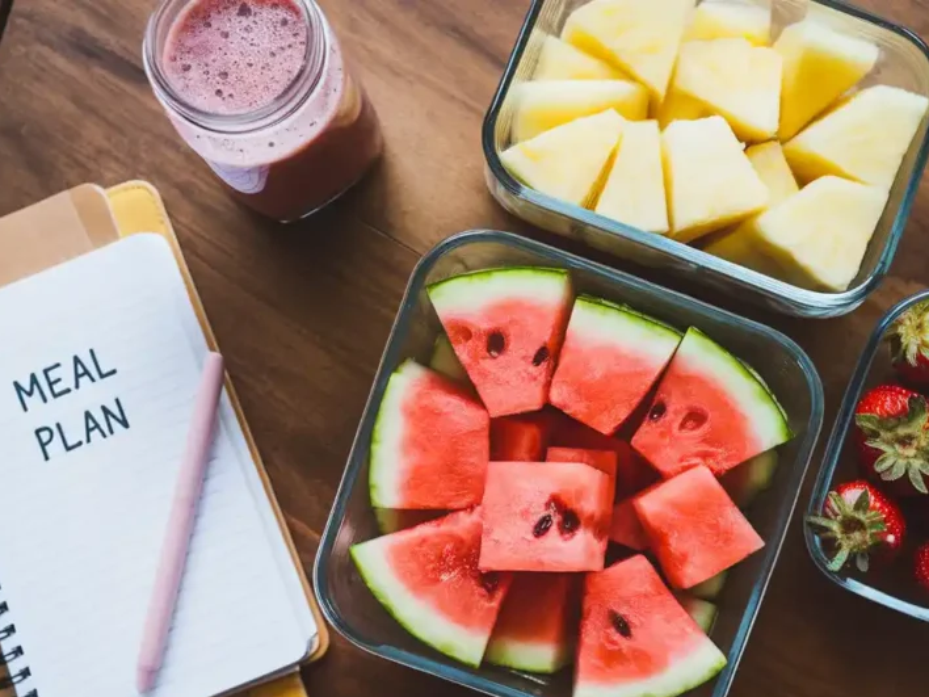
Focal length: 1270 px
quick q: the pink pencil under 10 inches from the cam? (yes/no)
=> no
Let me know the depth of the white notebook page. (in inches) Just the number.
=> 22.0
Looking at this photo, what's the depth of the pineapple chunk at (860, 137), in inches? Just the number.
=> 20.0
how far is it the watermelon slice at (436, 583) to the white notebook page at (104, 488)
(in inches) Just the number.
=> 6.3
